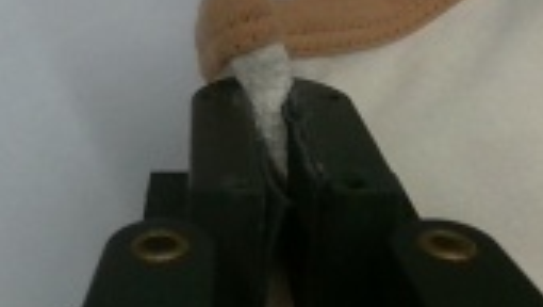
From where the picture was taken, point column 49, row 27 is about 13.1 cm away.
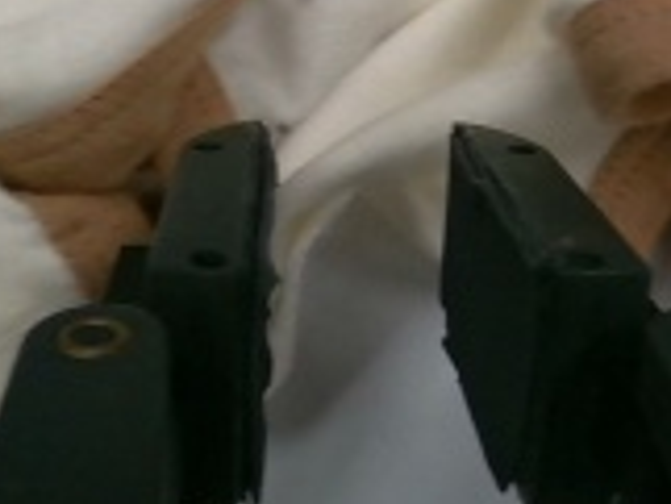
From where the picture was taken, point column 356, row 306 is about 11.1 cm away.
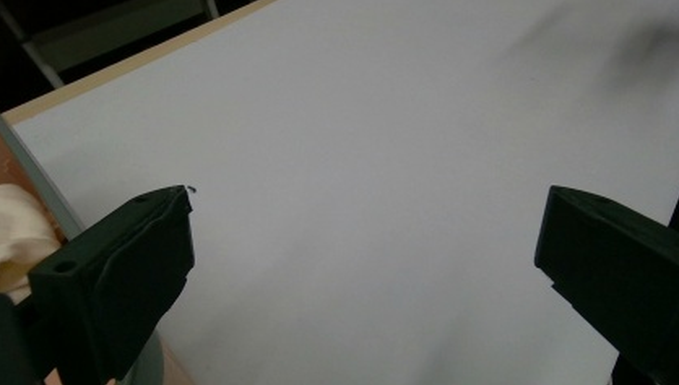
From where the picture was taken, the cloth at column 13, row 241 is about 16.3 cm away.
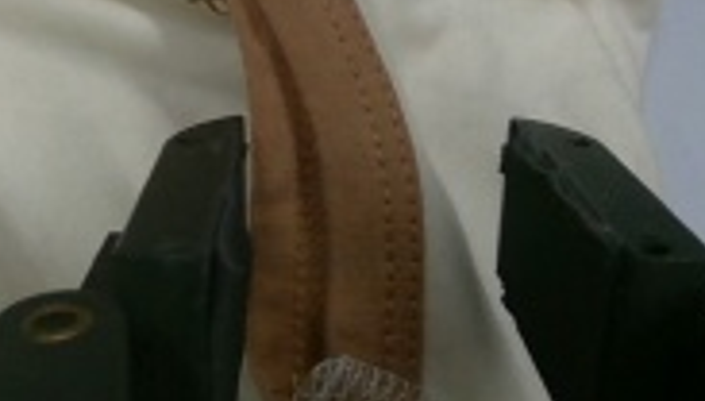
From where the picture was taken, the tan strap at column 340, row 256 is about 10.0 cm away.
